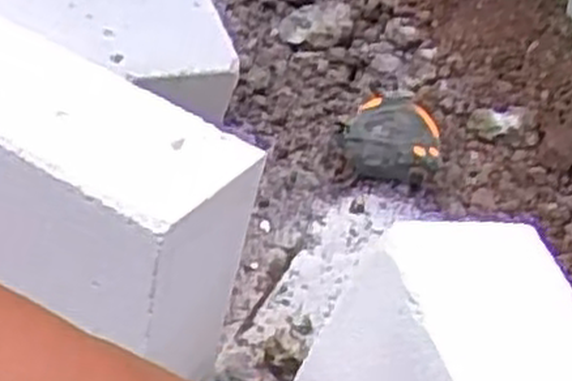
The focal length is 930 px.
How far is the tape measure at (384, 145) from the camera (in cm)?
77.9
